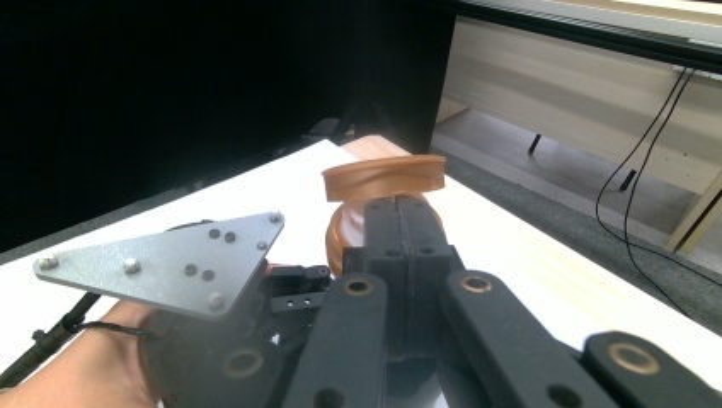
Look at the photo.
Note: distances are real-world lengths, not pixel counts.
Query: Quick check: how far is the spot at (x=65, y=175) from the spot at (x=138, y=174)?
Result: Approximately 6.2 in.
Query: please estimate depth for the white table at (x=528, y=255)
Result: Approximately 17.3 in.
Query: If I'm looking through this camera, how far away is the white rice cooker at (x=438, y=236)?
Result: Not in frame.
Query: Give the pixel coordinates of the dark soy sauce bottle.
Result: No dark soy sauce bottle visible.
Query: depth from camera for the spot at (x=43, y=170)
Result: Approximately 33.6 in.
